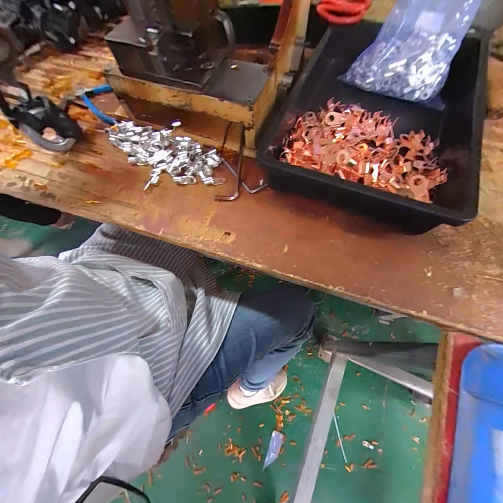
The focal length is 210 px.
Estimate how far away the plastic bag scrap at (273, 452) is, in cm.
73.7
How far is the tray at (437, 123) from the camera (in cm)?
31.8
